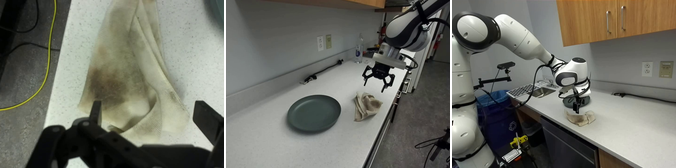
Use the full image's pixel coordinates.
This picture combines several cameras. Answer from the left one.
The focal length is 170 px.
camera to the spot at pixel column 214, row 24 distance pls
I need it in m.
The camera is 0.281 m from the spot at pixel column 214, row 24.

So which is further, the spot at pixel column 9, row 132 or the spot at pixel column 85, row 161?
Probably the spot at pixel column 9, row 132.

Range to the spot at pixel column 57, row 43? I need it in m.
Looks like 1.058 m.

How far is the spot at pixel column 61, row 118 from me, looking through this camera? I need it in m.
About 0.240 m.

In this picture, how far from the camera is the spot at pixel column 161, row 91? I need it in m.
0.255 m or so.

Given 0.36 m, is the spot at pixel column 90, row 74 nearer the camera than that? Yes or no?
Yes.

